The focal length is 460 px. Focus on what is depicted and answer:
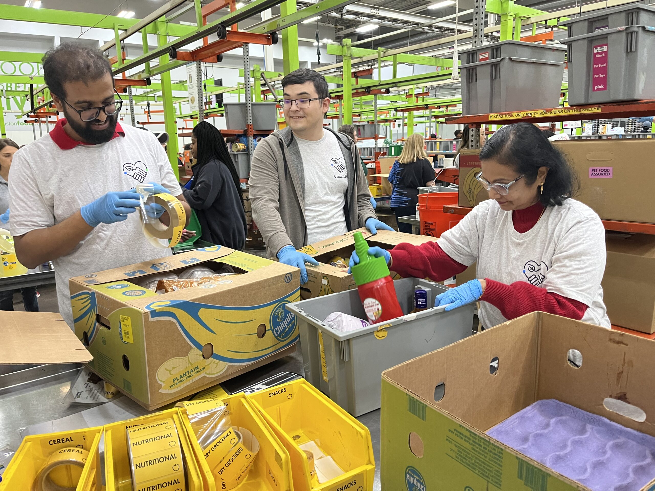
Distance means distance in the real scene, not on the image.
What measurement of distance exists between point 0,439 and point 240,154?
15.7 ft

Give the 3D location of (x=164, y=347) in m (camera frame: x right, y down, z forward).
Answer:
(-0.42, 0.26, 1.19)

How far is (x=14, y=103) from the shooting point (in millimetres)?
14328

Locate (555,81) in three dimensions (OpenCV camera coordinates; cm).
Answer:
(129, -93, 260)

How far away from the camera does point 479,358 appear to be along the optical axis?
1007 mm

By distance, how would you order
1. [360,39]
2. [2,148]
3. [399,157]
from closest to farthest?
[2,148] < [399,157] < [360,39]

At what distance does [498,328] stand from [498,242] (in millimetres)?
622

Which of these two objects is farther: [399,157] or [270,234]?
[399,157]

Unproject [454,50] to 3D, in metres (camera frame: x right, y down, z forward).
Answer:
(1.11, -1.70, 4.00)

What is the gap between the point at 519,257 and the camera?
1.51 m

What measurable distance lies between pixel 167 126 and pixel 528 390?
6.54 m

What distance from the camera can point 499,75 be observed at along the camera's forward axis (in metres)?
2.48

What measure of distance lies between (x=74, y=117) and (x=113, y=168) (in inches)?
8.0

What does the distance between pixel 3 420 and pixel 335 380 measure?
2.95 ft

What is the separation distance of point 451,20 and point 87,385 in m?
10.6

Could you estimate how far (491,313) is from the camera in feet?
5.24

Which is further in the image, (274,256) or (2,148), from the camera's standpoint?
(2,148)

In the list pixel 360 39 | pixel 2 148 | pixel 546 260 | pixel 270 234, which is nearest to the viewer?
pixel 546 260

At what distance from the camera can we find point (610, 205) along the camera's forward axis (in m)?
2.04

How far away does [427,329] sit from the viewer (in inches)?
50.9

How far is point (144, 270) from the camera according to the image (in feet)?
5.03

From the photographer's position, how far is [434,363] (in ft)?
2.89
